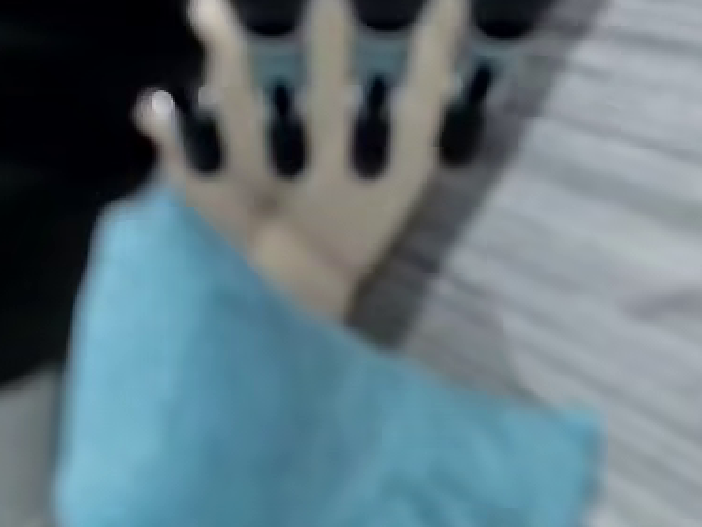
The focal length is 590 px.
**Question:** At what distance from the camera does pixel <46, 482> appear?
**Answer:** Maybe 106 mm.

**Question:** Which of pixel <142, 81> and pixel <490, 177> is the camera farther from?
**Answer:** Pixel <490, 177> is further away.

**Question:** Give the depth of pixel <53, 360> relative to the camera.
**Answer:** Estimated at 94 mm.

